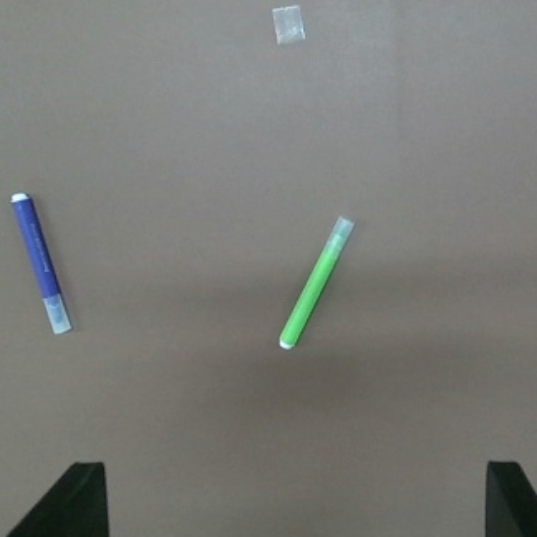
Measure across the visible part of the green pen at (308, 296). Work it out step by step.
Actual size ≈ 13.1 cm
Edges: (283, 348), (347, 221)
Size in pixels = √((347 - 283)² + (348 - 221)²) = 142 px
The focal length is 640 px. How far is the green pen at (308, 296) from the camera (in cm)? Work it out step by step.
Distance = focal length · actual size / size in pixels = 640 · 13.1 / 142 = 59.0 cm
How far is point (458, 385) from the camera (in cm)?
60.1
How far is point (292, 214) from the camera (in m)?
0.58
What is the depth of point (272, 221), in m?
0.58
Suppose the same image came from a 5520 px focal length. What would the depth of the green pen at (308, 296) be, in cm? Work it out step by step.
Distance = focal length · actual size / size in pixels = 5520 · 13.1 / 142 = 509.2 cm
